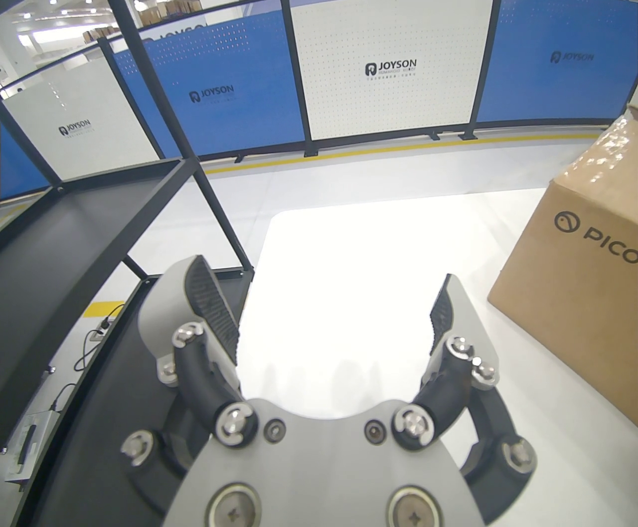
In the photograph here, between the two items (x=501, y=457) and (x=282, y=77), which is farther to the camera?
(x=282, y=77)

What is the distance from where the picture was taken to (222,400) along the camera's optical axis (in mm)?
66

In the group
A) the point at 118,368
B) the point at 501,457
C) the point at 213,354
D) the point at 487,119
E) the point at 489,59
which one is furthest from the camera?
the point at 487,119

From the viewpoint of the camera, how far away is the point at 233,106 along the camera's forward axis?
2024 mm

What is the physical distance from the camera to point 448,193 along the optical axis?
158.7 centimetres

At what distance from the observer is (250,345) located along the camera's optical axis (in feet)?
0.970

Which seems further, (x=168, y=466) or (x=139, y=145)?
(x=139, y=145)

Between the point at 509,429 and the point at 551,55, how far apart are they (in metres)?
2.850

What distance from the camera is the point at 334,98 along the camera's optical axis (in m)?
1.969

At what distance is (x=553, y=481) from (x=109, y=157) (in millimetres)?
3403

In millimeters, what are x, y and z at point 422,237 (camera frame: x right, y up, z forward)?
(157, 42, 385)

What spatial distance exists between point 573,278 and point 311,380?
0.853 feet

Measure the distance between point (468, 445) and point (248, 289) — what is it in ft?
1.978

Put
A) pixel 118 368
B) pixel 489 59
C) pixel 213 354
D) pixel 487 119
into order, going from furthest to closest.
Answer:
pixel 487 119 > pixel 489 59 > pixel 118 368 > pixel 213 354

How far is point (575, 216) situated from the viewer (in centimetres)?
16.5

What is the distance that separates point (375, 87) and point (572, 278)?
226.6cm

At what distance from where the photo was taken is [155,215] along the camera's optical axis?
0.370 metres

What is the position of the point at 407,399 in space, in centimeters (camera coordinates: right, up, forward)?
(8.2, -13.7, 23.4)

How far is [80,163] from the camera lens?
2.298 meters

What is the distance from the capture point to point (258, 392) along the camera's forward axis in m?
0.257

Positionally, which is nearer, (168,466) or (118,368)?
(168,466)

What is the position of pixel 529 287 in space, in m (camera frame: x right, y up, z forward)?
(0.201, -0.024, 0.227)

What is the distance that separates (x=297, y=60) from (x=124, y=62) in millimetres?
1404
